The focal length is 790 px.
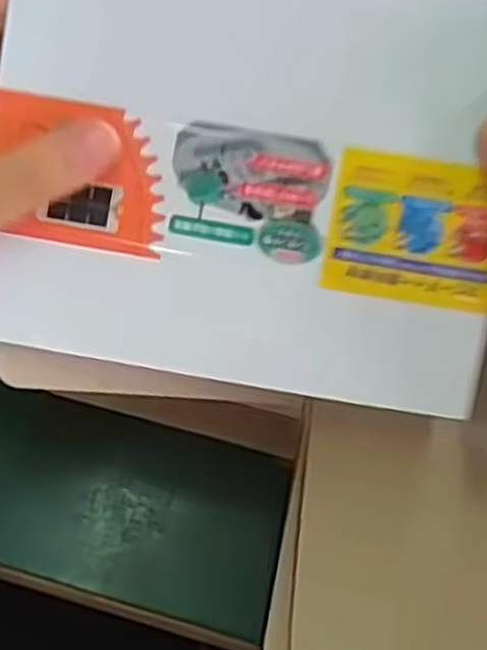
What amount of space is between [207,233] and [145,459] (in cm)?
20.5

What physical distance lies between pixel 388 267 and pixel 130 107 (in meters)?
0.097

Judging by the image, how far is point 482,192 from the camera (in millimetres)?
254

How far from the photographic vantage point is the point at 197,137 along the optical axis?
245 mm

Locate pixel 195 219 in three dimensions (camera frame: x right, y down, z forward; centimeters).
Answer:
(-1.6, -3.4, 25.0)

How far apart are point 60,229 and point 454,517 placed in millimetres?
191

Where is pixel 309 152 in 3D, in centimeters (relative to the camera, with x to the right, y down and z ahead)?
(2.1, -5.5, 24.9)

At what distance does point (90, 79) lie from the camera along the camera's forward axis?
237 millimetres

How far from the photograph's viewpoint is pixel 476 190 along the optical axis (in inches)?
9.99

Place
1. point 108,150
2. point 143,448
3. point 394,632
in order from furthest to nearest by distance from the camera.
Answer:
point 143,448
point 394,632
point 108,150

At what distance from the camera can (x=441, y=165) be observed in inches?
9.89

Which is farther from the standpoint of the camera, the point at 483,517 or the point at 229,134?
the point at 483,517

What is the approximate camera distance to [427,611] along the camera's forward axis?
32.9 cm

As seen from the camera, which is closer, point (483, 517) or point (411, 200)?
point (411, 200)

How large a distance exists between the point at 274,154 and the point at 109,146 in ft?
0.173

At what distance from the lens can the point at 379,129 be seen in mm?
253

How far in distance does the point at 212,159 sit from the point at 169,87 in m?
0.027

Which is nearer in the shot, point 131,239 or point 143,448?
point 131,239

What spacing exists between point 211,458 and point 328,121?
23.2 centimetres

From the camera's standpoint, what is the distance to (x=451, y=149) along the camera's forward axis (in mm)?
253

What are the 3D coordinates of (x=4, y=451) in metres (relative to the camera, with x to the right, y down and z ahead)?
(-0.119, 0.062, 0.393)

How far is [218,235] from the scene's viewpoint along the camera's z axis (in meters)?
0.252

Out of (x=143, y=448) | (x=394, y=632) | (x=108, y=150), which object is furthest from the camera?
(x=143, y=448)
